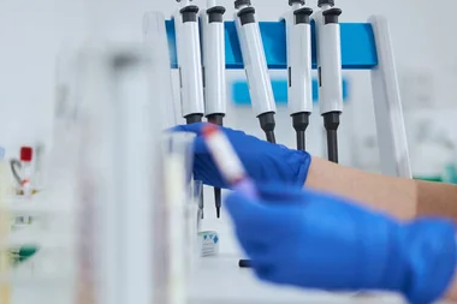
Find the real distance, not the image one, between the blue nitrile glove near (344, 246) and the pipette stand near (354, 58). ~529 mm
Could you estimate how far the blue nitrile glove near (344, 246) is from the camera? ~692 mm
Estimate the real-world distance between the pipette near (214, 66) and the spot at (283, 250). ~430 mm
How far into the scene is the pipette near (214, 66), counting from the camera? ~1077 mm
